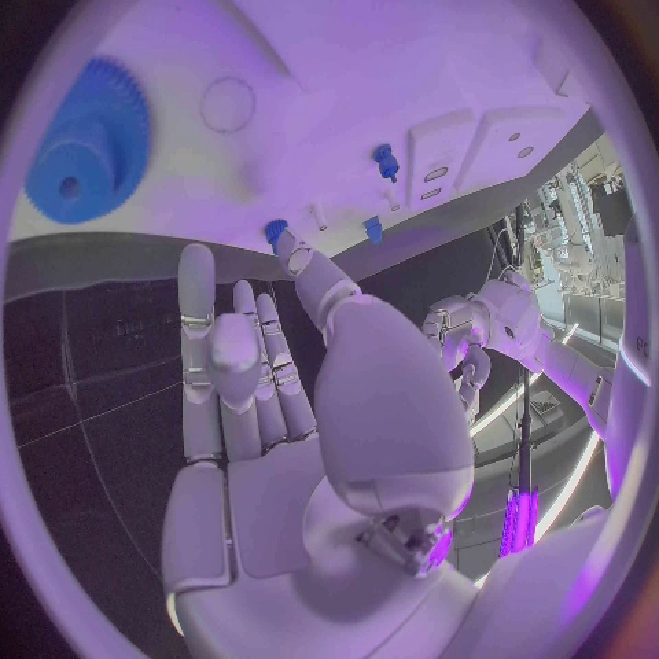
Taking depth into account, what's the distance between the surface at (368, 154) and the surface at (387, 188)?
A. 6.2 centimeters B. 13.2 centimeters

A

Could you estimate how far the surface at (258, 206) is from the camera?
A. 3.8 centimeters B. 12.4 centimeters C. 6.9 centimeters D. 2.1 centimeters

B

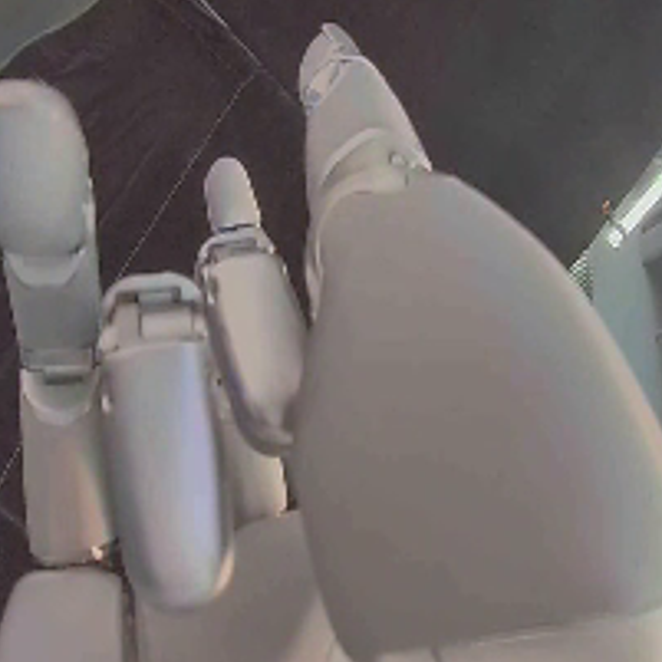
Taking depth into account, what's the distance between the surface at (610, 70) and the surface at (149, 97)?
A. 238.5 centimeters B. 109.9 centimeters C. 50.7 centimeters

B

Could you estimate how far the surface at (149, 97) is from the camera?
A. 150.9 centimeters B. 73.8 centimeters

B

